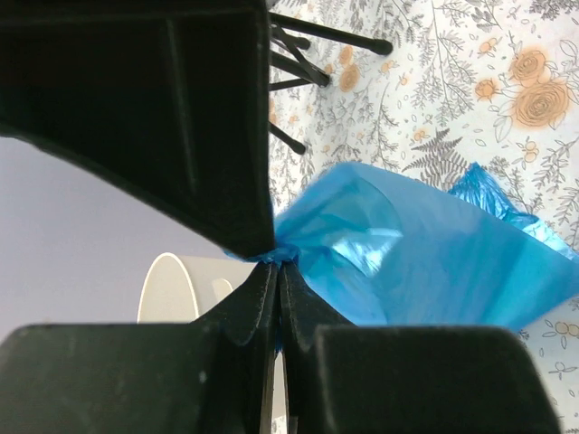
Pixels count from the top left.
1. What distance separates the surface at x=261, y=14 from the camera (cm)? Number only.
8.8
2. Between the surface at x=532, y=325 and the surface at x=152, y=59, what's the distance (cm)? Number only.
35.9
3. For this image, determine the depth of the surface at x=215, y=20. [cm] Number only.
8.5
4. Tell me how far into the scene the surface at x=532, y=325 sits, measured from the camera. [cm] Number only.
30.7
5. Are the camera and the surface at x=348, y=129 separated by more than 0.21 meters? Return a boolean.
true
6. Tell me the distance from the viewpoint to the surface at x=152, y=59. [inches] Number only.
3.4
